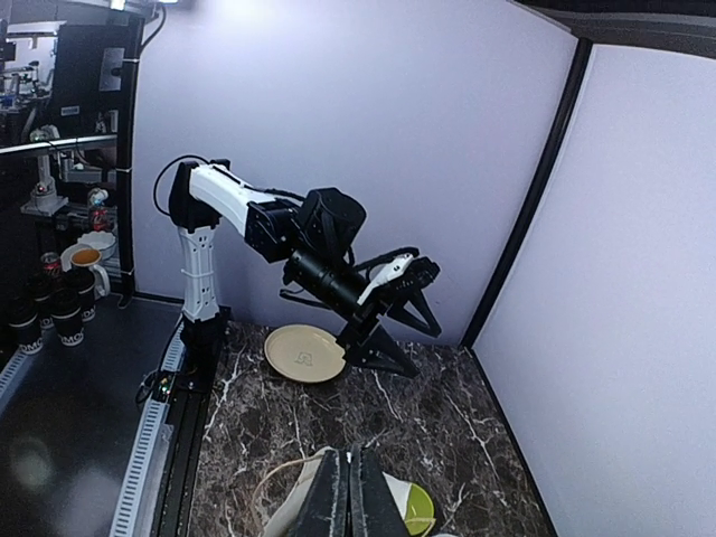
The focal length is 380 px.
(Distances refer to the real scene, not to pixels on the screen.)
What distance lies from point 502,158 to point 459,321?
507mm

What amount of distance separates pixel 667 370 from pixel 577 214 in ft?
1.380

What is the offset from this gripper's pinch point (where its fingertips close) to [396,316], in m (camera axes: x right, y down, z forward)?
(0.064, 0.009, 0.408)

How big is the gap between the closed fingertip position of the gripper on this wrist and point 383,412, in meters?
0.789

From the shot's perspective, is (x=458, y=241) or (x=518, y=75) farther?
(x=458, y=241)

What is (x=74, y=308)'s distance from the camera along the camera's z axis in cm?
70.3

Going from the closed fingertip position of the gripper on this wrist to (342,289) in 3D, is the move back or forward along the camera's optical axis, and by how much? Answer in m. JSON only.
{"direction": "forward", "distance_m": 0.355}

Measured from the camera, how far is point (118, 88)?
0.743 meters

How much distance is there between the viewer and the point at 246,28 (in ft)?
2.228

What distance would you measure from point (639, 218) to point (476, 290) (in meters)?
0.550

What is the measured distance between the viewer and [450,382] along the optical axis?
0.965 meters

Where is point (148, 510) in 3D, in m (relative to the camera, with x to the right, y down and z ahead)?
(-0.333, 0.402, 0.493)

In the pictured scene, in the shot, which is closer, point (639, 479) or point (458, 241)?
point (639, 479)

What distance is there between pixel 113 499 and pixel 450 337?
1.005m

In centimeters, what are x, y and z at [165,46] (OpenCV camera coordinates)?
(-39.6, -48.4, 67.0)

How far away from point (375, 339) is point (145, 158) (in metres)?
0.711

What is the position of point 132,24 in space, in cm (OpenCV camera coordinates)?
(-46.5, -53.0, 62.1)

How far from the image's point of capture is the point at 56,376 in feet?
2.113

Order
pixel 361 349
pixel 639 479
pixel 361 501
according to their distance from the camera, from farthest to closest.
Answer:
pixel 639 479
pixel 361 349
pixel 361 501

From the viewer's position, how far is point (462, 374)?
39.49 inches

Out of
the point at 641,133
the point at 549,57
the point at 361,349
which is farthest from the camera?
the point at 549,57

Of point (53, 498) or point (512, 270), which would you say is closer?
point (53, 498)

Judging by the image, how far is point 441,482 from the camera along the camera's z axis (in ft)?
2.249

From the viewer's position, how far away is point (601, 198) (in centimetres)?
70.0

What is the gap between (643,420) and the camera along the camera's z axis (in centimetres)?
50.1

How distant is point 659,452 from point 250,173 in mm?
1003

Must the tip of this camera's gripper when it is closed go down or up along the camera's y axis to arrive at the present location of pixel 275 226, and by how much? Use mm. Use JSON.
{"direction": "up", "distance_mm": 106}
